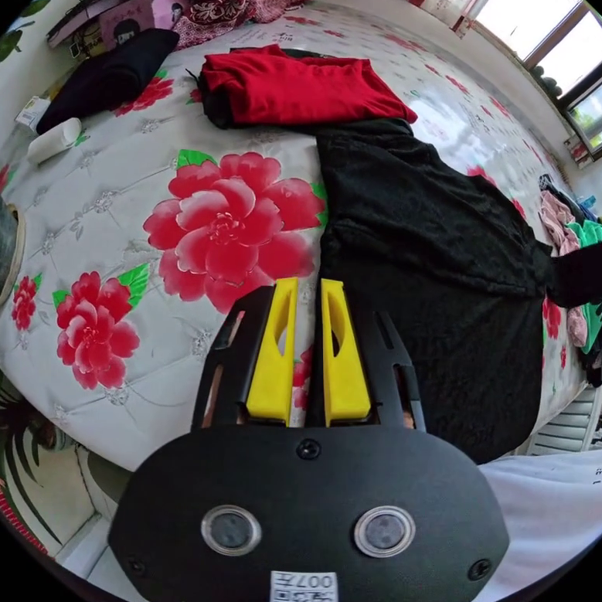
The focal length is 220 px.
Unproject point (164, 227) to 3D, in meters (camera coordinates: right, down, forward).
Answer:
(-0.162, -0.083, 0.219)

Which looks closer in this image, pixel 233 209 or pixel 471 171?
pixel 233 209

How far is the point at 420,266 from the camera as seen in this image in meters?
0.260

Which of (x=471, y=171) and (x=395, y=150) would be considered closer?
(x=395, y=150)

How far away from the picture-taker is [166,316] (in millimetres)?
208

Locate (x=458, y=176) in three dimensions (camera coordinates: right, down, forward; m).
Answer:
(0.325, -0.250, 0.326)

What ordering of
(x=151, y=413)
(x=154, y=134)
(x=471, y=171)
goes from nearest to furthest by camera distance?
(x=151, y=413) < (x=154, y=134) < (x=471, y=171)

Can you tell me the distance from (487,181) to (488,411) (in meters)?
0.483

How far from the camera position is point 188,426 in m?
0.191

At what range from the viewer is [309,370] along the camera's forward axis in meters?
0.225

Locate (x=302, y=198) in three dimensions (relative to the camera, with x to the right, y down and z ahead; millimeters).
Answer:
(1, -128, 253)

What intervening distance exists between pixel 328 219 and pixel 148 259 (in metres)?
0.217

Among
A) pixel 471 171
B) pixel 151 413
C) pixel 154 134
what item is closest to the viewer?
pixel 151 413

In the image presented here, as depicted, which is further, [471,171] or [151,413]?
[471,171]

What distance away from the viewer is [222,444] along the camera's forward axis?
50mm

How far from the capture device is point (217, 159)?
0.241m

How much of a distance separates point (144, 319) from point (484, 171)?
0.754 m

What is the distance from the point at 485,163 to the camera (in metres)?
0.386

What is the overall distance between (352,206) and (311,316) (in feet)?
0.452

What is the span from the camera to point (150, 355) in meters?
0.198

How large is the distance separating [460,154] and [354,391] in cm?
60.5

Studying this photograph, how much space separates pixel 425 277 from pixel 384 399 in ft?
0.838

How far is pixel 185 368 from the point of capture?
203mm
